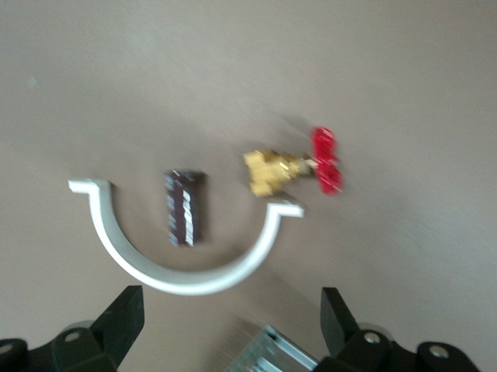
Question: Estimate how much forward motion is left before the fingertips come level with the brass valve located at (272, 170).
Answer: 7.9 centimetres

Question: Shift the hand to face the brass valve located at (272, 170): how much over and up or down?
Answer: 2.7 centimetres to the right and 7.1 centimetres up

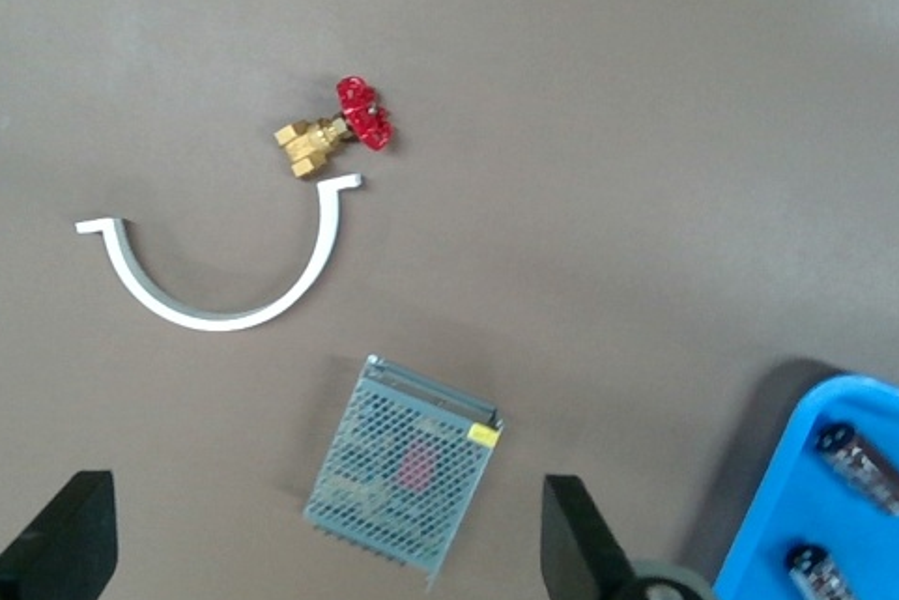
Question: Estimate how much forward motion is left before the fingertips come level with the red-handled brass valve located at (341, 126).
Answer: 32.3 centimetres

